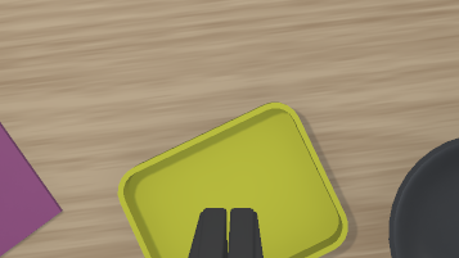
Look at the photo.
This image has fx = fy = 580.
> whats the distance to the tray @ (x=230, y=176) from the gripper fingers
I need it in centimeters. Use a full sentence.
Measured at the fingertips, my distance to the tray @ (x=230, y=176) is 19.4 centimeters.
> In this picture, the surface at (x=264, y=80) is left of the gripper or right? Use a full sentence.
To center on the surface at (x=264, y=80), the arm must translate right.
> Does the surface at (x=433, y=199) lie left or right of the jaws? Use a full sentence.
For alignment with the surface at (x=433, y=199), the direction of travel is right.
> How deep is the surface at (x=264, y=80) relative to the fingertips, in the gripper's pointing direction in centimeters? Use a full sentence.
Looking down the gripper's axis, the fingertips are behind the surface at (x=264, y=80) by 19.8 centimeters.
